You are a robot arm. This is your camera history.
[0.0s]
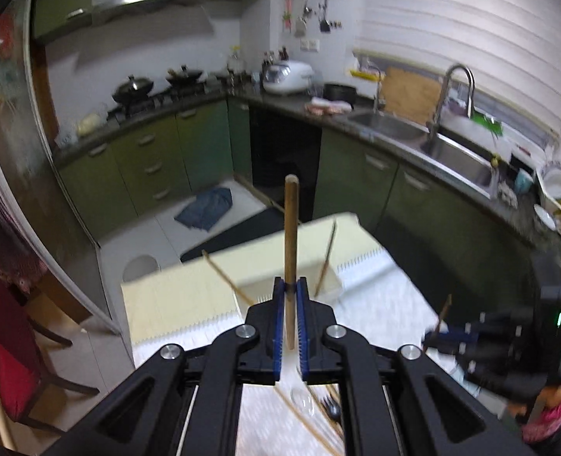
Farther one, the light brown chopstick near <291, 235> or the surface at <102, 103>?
The surface at <102, 103> lies farther out.

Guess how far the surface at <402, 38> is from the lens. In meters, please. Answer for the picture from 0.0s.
The camera is 0.927 m from the surface at <402, 38>.

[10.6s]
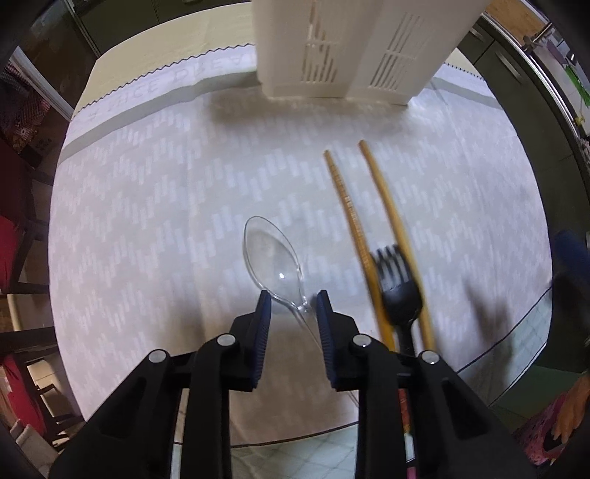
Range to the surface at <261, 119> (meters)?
The depth is 0.147 m.

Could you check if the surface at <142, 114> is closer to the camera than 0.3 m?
Yes.

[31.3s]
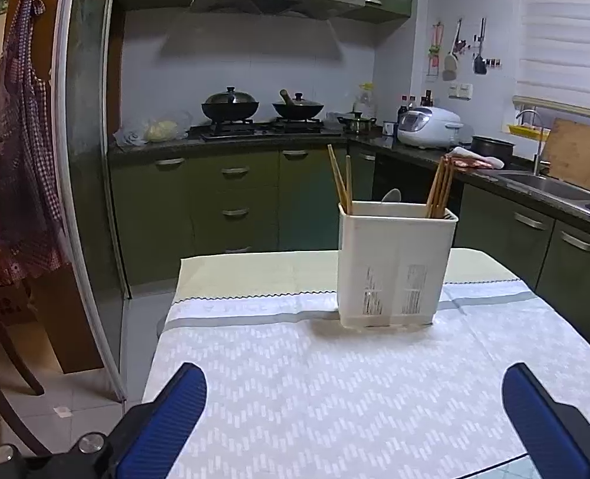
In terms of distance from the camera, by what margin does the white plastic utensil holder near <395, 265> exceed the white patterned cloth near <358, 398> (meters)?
Looks like 0.078 m.

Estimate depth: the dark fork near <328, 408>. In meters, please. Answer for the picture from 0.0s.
The depth is 0.307 m.

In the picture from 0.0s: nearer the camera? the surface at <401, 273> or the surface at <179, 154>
The surface at <401, 273> is in front.

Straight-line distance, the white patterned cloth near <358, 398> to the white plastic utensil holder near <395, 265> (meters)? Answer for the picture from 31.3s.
~0.168 m

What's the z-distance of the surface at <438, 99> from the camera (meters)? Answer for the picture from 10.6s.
It's roughly 0.168 m from the lens.

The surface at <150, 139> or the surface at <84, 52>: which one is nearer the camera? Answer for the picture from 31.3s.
The surface at <84, 52> is nearer the lens.

